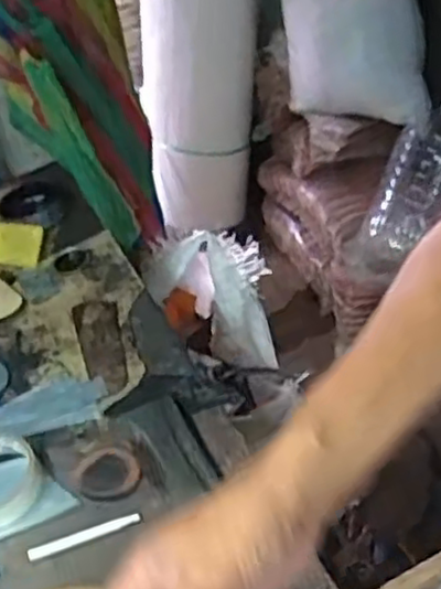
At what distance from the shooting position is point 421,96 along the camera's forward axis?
175.4 centimetres

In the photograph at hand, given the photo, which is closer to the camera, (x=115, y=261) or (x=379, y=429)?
(x=379, y=429)

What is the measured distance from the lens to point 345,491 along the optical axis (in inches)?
16.33

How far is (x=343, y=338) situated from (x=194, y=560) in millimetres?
1402

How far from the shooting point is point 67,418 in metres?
0.75

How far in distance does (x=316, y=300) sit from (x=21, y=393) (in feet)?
4.08

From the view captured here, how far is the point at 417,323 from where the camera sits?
43.1 cm

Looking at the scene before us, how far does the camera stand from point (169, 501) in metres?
0.64

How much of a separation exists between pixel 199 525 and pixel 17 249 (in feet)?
2.01

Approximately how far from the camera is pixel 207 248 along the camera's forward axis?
1.08 metres

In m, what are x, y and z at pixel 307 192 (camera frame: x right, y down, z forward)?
(0.225, -0.263, 1.981)

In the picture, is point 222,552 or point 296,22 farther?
point 296,22

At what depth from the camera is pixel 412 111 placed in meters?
1.78

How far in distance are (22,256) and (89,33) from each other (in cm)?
32.4

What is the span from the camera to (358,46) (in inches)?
68.82

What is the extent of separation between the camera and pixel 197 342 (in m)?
1.18

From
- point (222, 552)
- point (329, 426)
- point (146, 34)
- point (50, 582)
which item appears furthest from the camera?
point (146, 34)

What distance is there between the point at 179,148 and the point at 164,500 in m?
1.65

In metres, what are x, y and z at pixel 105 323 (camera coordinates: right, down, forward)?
(-0.121, 0.032, 0.831)

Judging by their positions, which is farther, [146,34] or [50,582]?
[146,34]

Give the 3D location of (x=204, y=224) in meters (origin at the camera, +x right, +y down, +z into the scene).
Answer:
(-0.042, -0.195, 2.169)

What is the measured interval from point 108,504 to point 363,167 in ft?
4.84

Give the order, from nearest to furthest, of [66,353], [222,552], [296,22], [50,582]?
[222,552]
[50,582]
[66,353]
[296,22]
